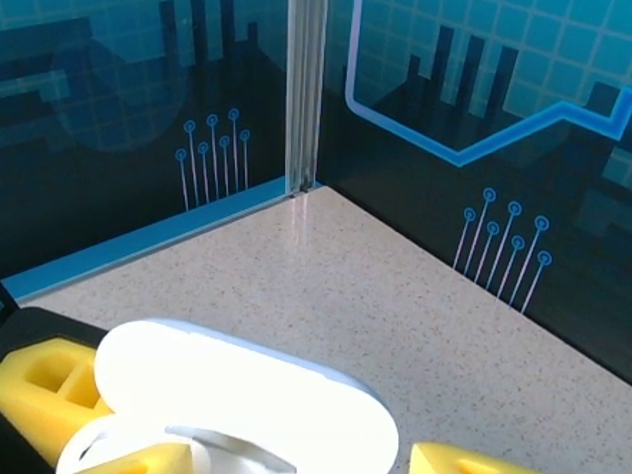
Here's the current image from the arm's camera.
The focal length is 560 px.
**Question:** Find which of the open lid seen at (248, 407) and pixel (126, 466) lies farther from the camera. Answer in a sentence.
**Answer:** As for the open lid seen at (248, 407) and pixel (126, 466), the farther away is the open lid seen at (248, 407).

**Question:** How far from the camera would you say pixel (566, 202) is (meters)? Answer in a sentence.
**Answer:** The distance from the camera to pixel (566, 202) is 0.625 meters.

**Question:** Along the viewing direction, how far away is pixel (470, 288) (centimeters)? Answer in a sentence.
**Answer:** From where the picture was taken, pixel (470, 288) is about 74.7 centimeters away.

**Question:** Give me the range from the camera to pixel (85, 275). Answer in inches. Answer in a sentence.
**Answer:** The z-distance from the camera to pixel (85, 275) is 28.7 inches.

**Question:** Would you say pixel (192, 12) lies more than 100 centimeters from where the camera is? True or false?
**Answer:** False.

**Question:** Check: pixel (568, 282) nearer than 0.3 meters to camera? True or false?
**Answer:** False.

